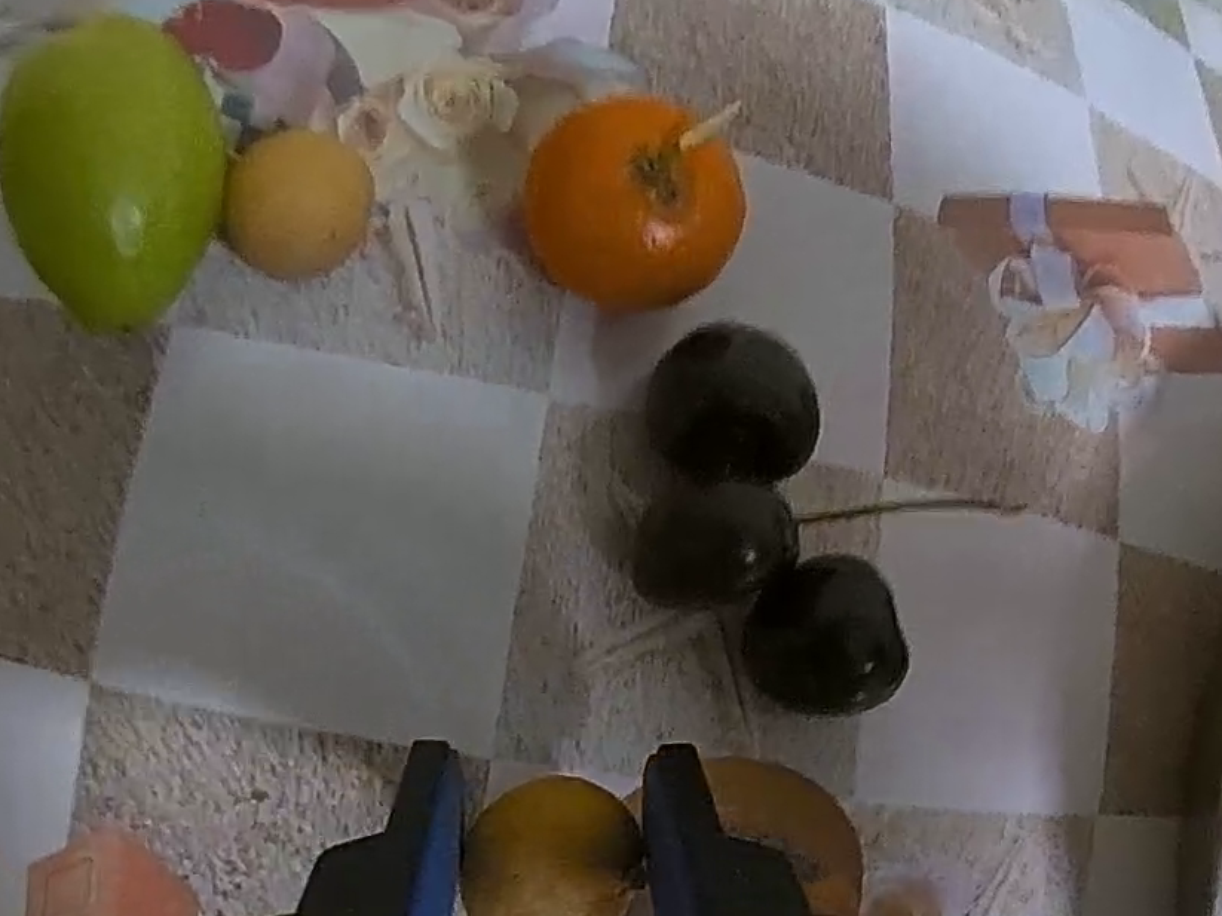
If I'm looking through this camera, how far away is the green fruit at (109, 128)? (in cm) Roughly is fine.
11
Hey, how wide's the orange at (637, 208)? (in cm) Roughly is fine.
4
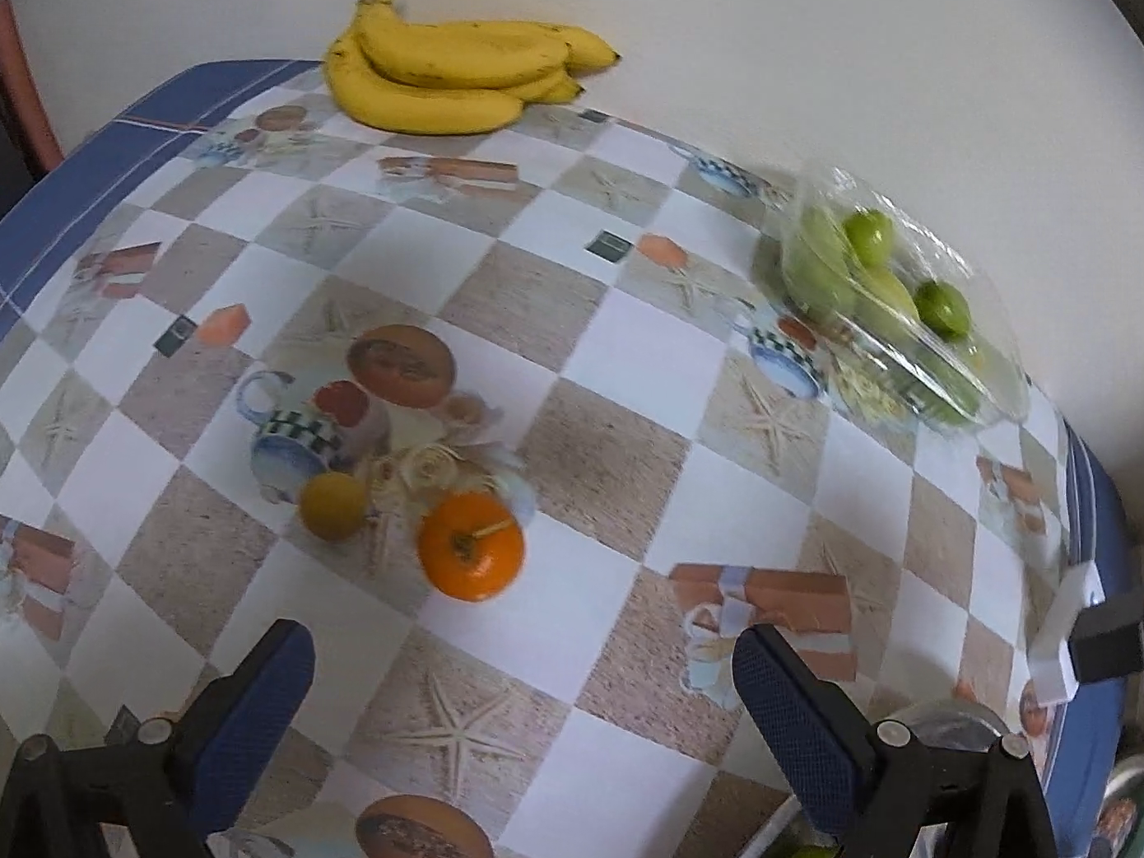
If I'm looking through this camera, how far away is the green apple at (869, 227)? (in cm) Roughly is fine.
24
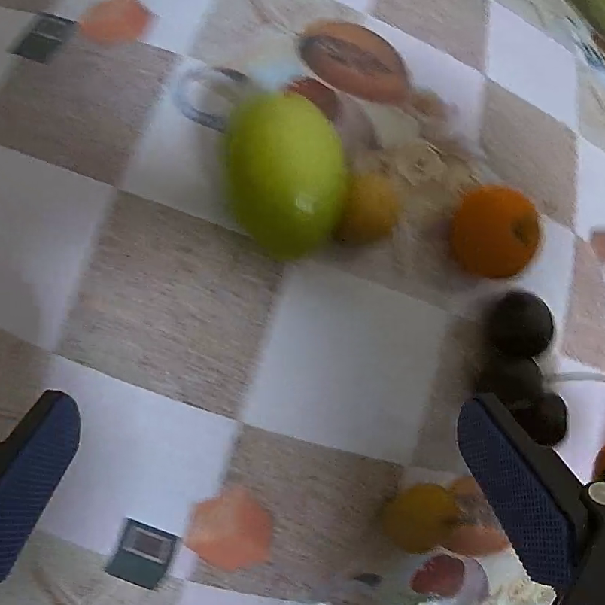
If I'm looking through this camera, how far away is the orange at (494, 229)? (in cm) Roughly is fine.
15
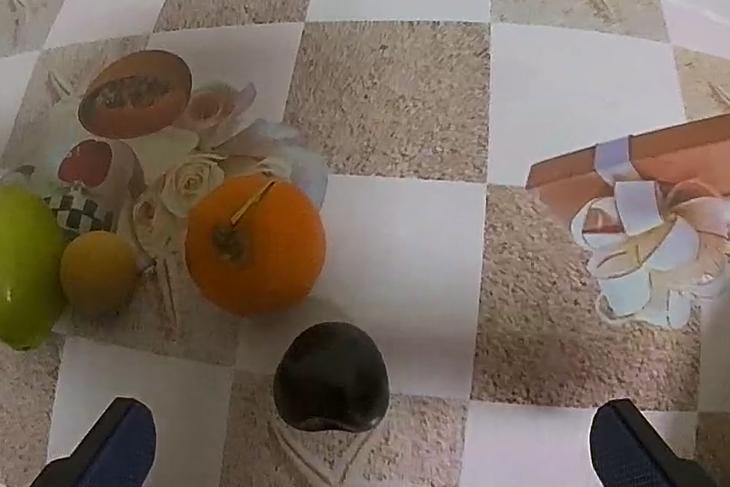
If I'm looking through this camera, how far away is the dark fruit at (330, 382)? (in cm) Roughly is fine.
12
